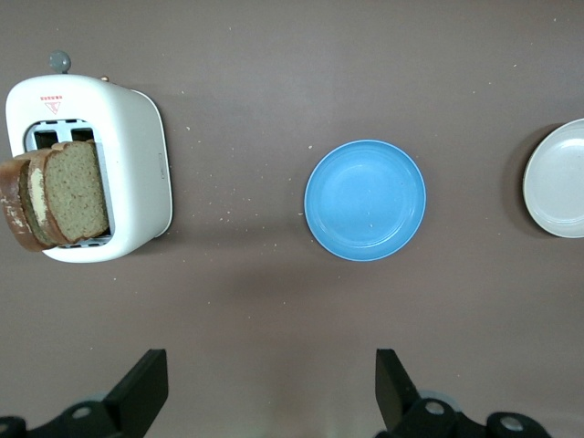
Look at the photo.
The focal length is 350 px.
Prompt: After a quarter turn clockwise of the image, which of the toaster at (51, 109) or the bread slice at (66, 187) lies closer to the left edge?
Response: the bread slice

Prompt: Ranking the objects by how close they appear to the image's bottom edge, closest first, does the bread slice at (66, 187) rank above the toaster at (51, 109)?
Response: yes

Prompt: Suppose the right side of the image were blacked out. Would the bread slice at (66, 187) be hidden?
Response: no

Prompt: If you kept only the pixel columns with index below width / 2, would the bread slice at (66, 187) still be visible?
Response: yes

